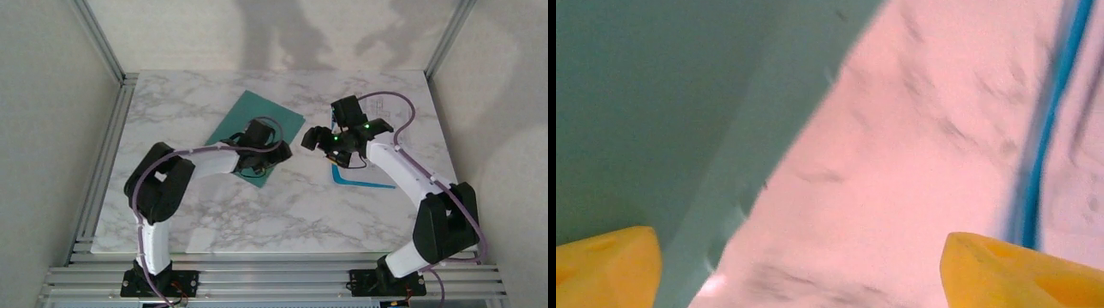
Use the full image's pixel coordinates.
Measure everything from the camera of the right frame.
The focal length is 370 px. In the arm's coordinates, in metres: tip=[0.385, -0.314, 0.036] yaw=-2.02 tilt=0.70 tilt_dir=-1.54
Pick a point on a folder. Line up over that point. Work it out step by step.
Folder: at (619, 49)
Spot straight below the gripper: (760, 219)
Offset right in the image: about -0.035 m
Offset up in the image: about 0.050 m
Image right, in the arm's axes = (cos(yaw), sin(yaw)) = (cos(-2.02), sin(-2.02)) = (-0.434, -0.901)
Image up, in the arm's axes = (-sin(yaw), cos(yaw)) = (0.901, -0.434)
Move = offset right * image right + offset up * image up = -0.035 * (-0.434, -0.901) + 0.050 * (0.901, -0.434) = (0.060, 0.010) m
Goal = tip + move = (0.385, -0.314) + (0.060, 0.010) = (0.445, -0.304) m
Distance to move = sqrt(0.060^2 + 0.010^2) = 0.061 m
Already lined up (within 0.02 m)? 0.061 >= 0.02, so no
